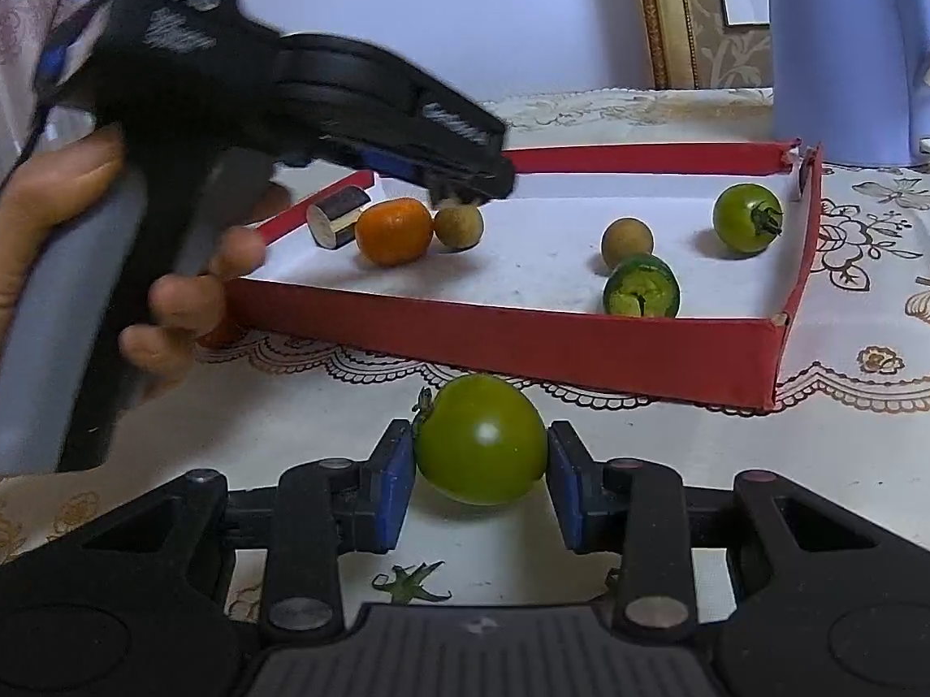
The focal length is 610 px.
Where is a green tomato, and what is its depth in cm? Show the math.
Position in the image: (479, 435)
Opposite edges: (480, 374), (480, 504)
Apparent span = 504 - 374 = 130 px
Actual span ≈ 3.0 cm
Depth = focal length * actual span / apparent span = 610 * 3.0 / 130 = 14.1 cm
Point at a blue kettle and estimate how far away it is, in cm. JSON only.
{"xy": [867, 50], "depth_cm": 32.1}
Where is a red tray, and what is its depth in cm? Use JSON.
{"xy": [426, 310], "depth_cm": 23.4}
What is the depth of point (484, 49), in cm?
102.9
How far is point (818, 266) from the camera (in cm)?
25.3
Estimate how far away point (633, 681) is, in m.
0.046
